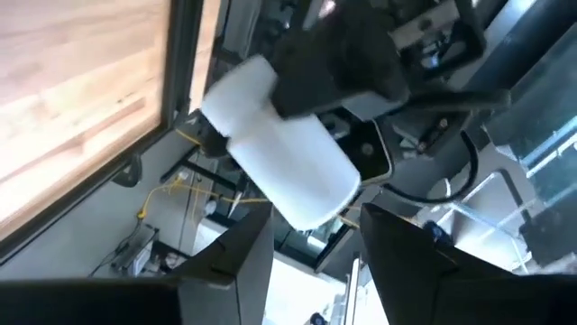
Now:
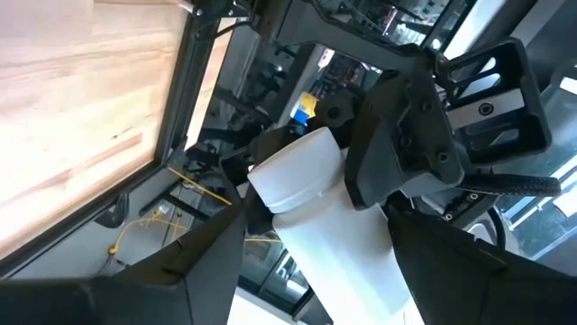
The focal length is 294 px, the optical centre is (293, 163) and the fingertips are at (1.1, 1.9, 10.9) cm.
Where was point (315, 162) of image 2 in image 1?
[249, 86]
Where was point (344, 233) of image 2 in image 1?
[284, 144]
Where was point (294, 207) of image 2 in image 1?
[238, 129]
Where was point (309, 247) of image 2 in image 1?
[257, 161]
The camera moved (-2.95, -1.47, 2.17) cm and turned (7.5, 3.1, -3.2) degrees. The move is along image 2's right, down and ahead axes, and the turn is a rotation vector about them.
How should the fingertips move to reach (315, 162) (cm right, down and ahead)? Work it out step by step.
Same point in image 1: (249, 86)
Lens distortion: small
Corrected for the turn = (249, 86) rotated by (-7.5, -3.1, 3.2) degrees = (237, 123)
Disparity in x = 237 - 315 = -78 px
Pixels from centre = 237 - 293 = -56 px
Depth = (focal length · move right - pixels from centre · move ahead) / disparity = (294 · (-2.95) - (-56) · 2.17) / (-78) = (-867.3 - (-121.52)) / (-78) = -745.78 / (-78) = 9.6 cm
Right of the camera = (x - centre x) · depth / focal length = (315 - 293) · 9.6 / 294 = 0.7 cm
Down from the camera = (y - centre y) · depth / focal length = (162 - 163) · 9.6 / 294 = 0.0 cm
From the fingertips = (right, down, depth) - fingertips = (0.7, 0.0, 9.6) - (1.1, 1.9, 10.9) = (-0.4, -1.9, -1.3) cm
If I closed now, would that point be between the fingertips? no
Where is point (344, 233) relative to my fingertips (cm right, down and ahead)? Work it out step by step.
Same point in image 1: (284, 144)
Lens distortion: small
Corrected for the turn = (284, 144) rotated by (-7.5, -3.1, 3.2) degrees = (268, 182)
Disparity in x = 268 - 344 = -76 px
Pixels from centre = 268 - 293 = -25 px
Depth = (focal length · move right - pixels from centre · move ahead) / disparity = (294 · (-2.95) - (-25) · 2.17) / (-76) = (-867.3 - (-54.25)) / (-76) = -813.05 / (-76) = 10.7 cm
Right of the camera = (x - centre x) · depth / focal length = (344 - 293) · 10.7 / 294 = 1.9 cm
Down from the camera = (y - centre y) · depth / focal length = (233 - 163) · 10.7 / 294 = 2.5 cm
From the fingertips = (right, down, depth) - fingertips = (1.9, 2.5, 10.7) - (1.1, 1.9, 10.9) = (0.8, 0.6, -0.2) cm
If I closed now, would that point be between the fingertips? yes
